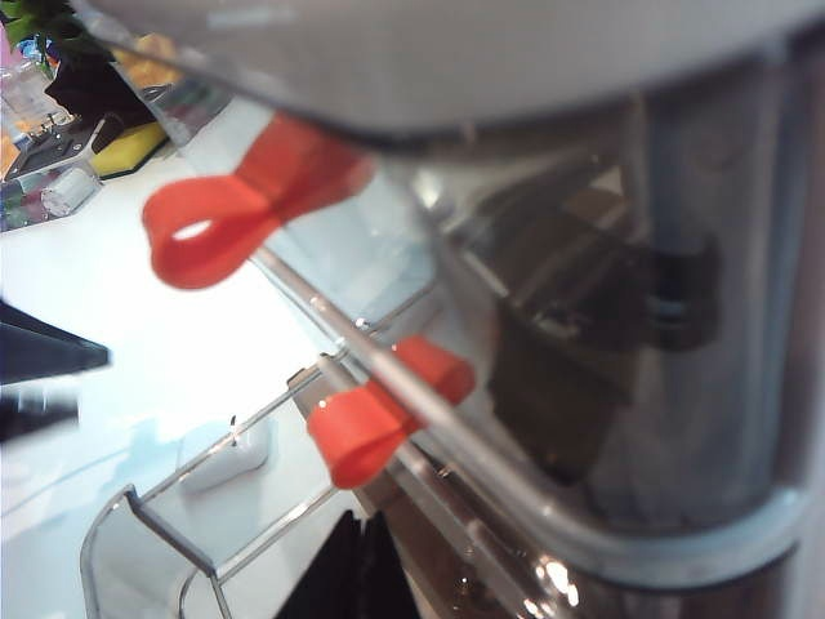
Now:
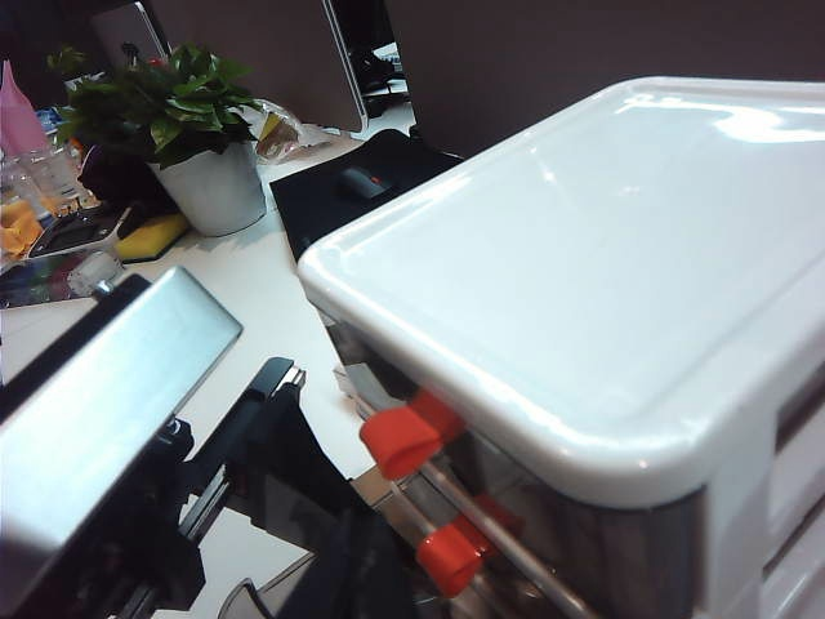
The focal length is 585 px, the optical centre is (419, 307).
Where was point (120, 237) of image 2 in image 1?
[95, 151]
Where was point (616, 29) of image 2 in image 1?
out of view
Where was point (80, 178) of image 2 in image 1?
[49, 92]
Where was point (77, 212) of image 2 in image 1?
[51, 129]
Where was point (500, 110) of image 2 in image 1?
out of view
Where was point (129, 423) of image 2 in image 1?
moved
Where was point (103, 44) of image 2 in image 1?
out of view
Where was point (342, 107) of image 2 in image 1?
out of view
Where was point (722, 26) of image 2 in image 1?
out of view
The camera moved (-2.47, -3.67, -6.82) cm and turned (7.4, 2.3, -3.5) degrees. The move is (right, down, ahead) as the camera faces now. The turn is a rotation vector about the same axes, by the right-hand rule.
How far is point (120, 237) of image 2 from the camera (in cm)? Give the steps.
In image 1: (95, 151)
Lens distortion: small
Without the rotation = (95, 151) rotated by (-7.4, -2.3, 3.5) degrees = (81, 207)
Parallax in x = 81 − 120 = -39 px
Pixels from centre = 81 − 419 = -338 px
Depth = (focal length × move right − pixels from centre × move ahead) / parallax = (585 × (-2.47) − (-338) × (-6.82)) / (-39) = (-1444.95 − 2305.16) / (-39) = -3750.11 / (-39) = 96.2 cm
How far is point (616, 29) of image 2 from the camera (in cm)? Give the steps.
In image 1: out of view, so can't triangulate
Depth ≈ 57.1 cm
